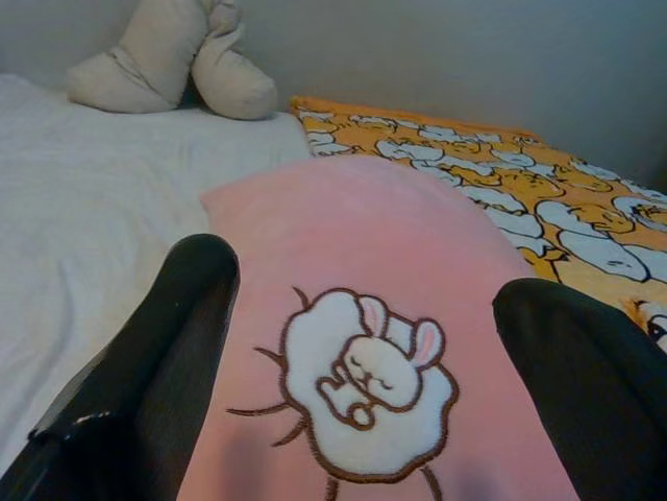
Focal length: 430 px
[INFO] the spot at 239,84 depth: 41.2 in.
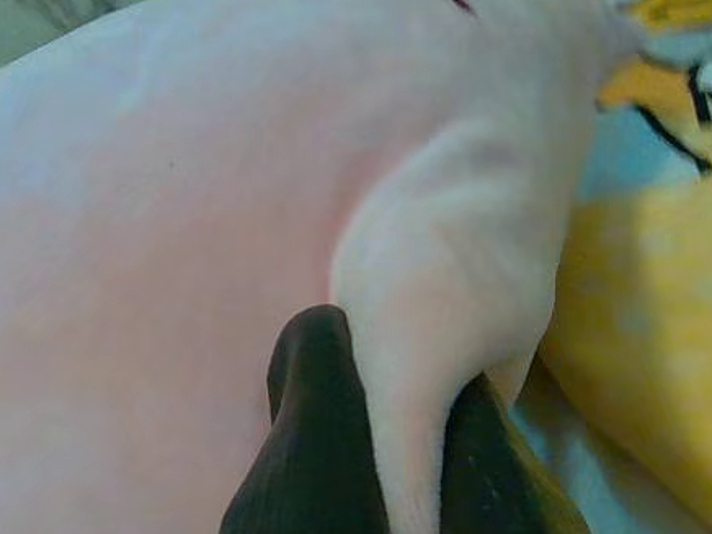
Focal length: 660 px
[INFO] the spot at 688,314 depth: 8.9 in.
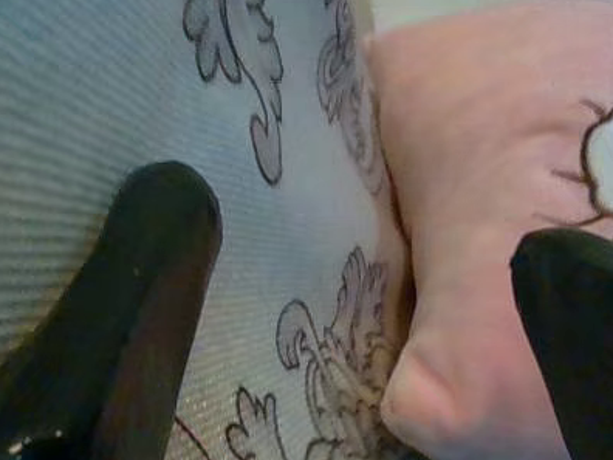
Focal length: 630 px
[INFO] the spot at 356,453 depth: 7.6 in.
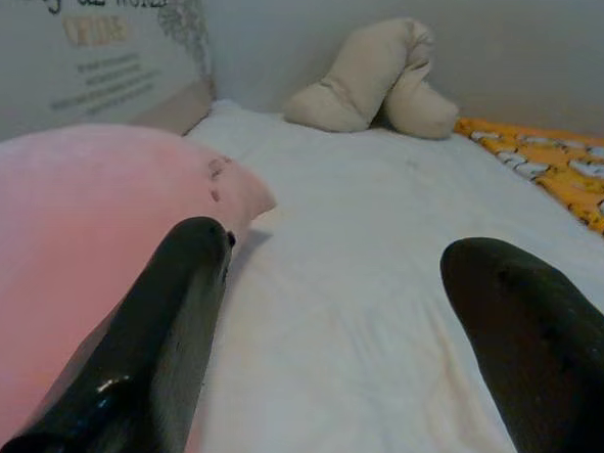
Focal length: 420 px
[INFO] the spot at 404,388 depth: 13.2 in.
